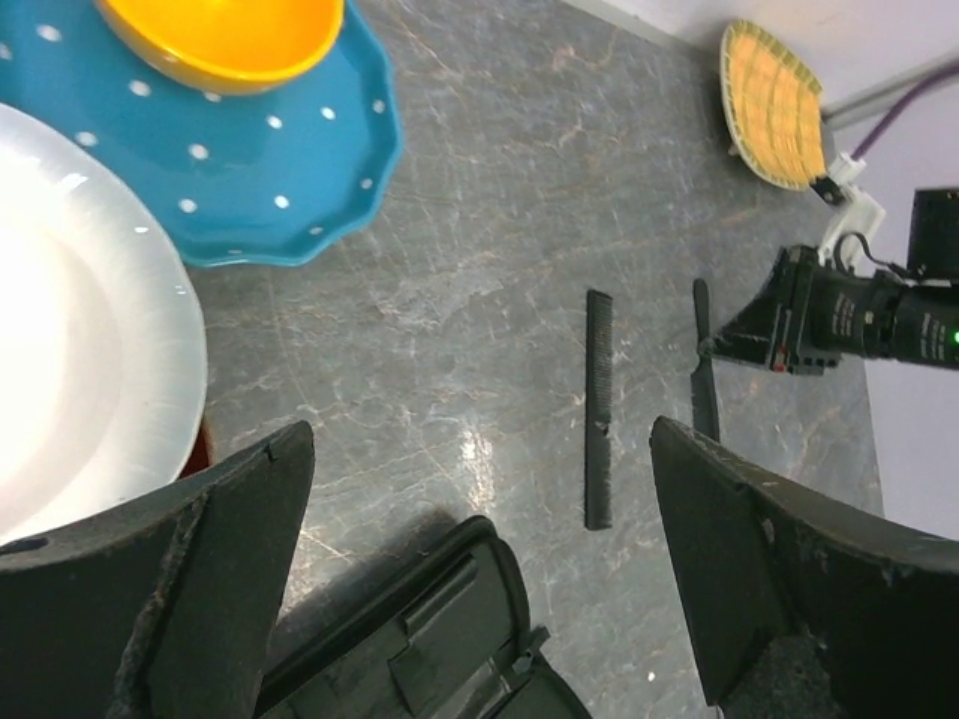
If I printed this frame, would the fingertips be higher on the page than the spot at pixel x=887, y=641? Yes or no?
Yes.

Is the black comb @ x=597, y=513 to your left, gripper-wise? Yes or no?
no

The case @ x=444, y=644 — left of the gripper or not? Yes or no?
yes

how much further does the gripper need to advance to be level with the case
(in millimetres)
Still 8 millimeters.

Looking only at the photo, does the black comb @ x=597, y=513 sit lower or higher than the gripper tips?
The black comb @ x=597, y=513 is lower in the photo.

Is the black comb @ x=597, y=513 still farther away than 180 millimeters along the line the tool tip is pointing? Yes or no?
no

